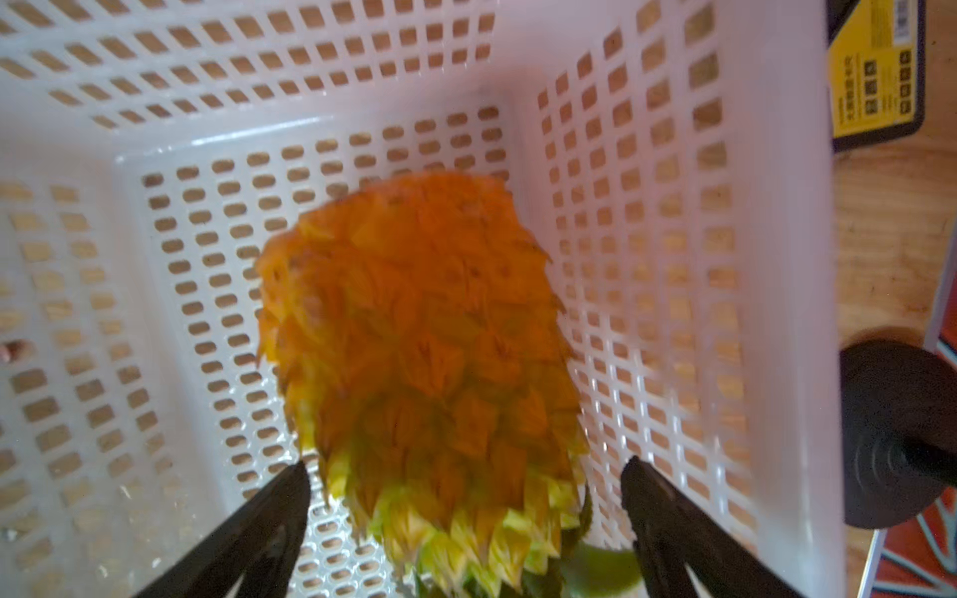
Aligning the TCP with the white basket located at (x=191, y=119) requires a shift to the left.
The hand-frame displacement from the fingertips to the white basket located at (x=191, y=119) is 11.9 cm left, 8.5 cm up and 9.4 cm forward.
